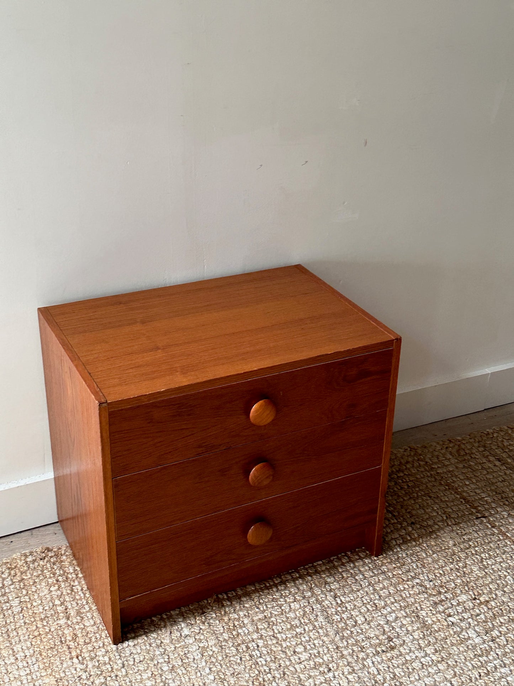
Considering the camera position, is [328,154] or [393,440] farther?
[393,440]

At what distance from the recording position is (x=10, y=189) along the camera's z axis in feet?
4.00

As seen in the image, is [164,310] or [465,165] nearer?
[164,310]

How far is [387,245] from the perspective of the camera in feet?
5.34

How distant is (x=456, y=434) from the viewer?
185 centimetres

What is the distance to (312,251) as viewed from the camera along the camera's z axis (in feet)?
5.08

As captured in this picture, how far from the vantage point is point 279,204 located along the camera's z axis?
147 cm

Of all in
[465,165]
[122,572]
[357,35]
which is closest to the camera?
[122,572]

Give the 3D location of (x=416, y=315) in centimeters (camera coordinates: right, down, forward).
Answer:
(39, -7, 175)

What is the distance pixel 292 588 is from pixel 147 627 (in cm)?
28

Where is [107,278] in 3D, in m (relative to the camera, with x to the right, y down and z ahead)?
(-0.29, -0.12, 1.37)

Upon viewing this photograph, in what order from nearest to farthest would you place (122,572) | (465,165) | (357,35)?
(122,572), (357,35), (465,165)

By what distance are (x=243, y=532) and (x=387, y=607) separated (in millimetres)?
313

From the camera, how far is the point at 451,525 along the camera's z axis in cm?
153

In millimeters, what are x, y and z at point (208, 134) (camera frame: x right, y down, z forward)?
(-91, -396, 1342)

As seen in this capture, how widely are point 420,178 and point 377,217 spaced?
0.14 m

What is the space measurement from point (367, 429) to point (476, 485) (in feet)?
1.62

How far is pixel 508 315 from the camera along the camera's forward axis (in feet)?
6.22

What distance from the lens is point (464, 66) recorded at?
154 cm

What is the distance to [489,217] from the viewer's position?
1.73m

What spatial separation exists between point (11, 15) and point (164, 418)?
0.68m

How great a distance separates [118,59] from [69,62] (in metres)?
0.08
